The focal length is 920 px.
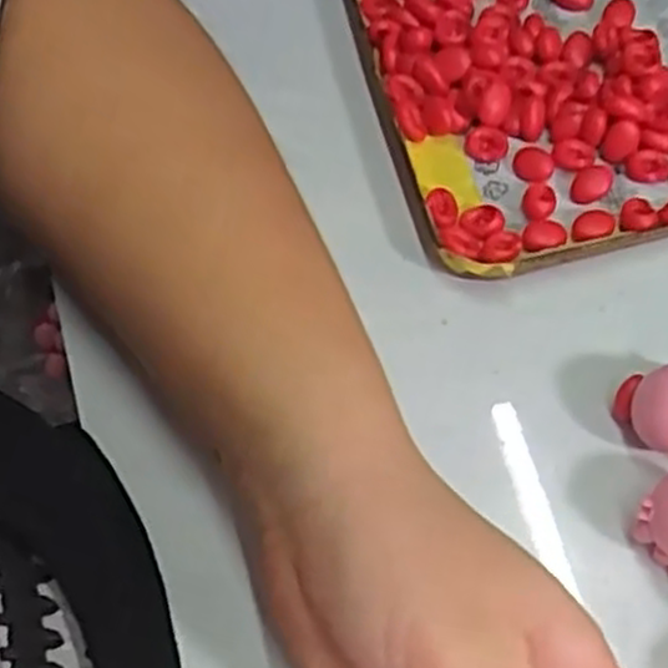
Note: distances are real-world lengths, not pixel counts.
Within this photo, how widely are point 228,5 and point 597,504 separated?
25.1 cm

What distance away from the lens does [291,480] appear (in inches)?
9.07

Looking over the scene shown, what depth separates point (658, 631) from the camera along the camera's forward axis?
267 mm

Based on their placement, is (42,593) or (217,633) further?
(217,633)

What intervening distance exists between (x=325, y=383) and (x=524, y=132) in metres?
0.16

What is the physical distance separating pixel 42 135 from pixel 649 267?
19.7 cm

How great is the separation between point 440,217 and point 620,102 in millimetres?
78

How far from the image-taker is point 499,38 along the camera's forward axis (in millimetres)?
361

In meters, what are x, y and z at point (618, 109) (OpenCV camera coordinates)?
(0.104, -0.080, 0.337)

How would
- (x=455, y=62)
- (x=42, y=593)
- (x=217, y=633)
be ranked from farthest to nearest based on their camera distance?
(x=455, y=62) > (x=217, y=633) > (x=42, y=593)

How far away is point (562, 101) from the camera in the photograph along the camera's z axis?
0.34 metres

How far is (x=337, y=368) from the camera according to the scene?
0.25 metres

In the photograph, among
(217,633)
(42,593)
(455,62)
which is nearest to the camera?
(42,593)

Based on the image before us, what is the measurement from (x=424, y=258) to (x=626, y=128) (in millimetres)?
87

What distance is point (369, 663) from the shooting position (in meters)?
0.20

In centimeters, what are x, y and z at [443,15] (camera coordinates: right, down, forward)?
(4.4, -11.8, 37.0)

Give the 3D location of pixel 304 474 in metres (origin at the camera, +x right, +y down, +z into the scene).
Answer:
(-0.007, 0.035, 0.227)

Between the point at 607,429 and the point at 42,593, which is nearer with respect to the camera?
the point at 42,593

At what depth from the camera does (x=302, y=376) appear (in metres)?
0.24

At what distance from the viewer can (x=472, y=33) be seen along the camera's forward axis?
14.22 inches

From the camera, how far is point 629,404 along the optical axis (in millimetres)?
288

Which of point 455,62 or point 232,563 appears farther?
point 455,62
